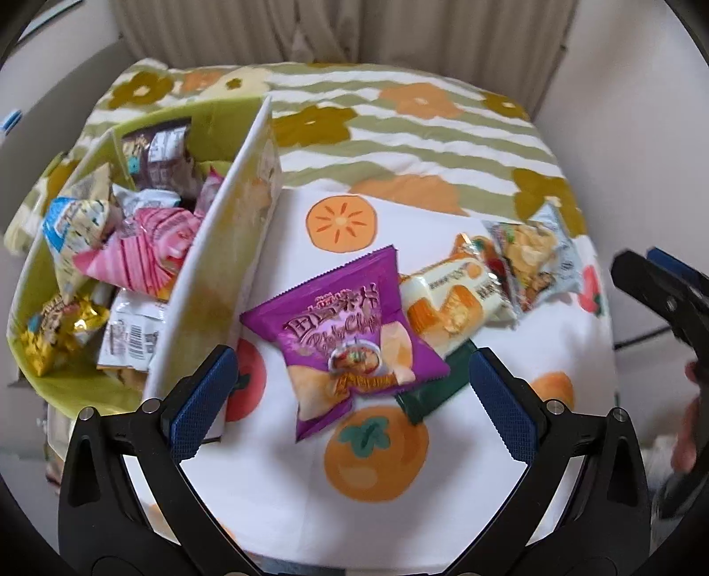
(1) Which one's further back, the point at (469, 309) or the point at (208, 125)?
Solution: the point at (208, 125)
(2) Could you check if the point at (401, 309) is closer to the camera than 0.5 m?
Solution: yep
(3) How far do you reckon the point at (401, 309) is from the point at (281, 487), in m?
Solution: around 0.187 m
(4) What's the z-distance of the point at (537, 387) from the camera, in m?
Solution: around 0.220 m
